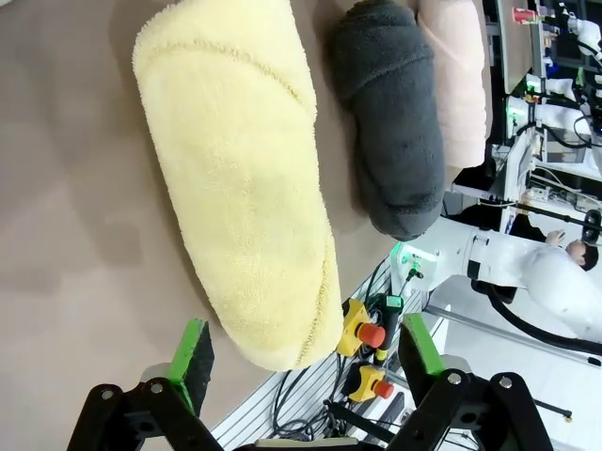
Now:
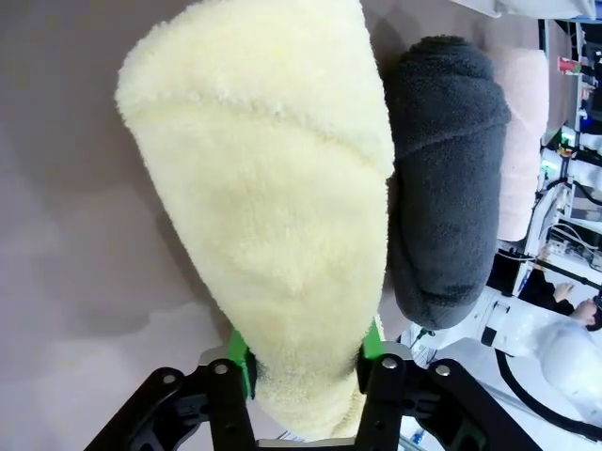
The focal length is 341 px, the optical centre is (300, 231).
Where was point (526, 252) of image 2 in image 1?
[506, 198]
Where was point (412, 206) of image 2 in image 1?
[366, 133]
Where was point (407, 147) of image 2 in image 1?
[354, 86]
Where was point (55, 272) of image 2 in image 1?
[101, 197]
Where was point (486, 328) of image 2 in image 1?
[470, 261]
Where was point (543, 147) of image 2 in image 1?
[507, 95]
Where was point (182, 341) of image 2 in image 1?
hidden
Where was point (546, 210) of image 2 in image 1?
[520, 157]
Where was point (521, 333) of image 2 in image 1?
[503, 261]
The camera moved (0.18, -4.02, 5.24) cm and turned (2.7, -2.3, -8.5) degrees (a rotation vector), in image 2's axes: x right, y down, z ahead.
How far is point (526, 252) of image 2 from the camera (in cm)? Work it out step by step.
In image 1: (506, 198)
Lens distortion: too large to triangulate
Depth ≈ 151.3 cm
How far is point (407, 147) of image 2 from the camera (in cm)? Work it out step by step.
In image 1: (354, 86)
Lens distortion: too large to triangulate
Depth ≈ 19.0 cm
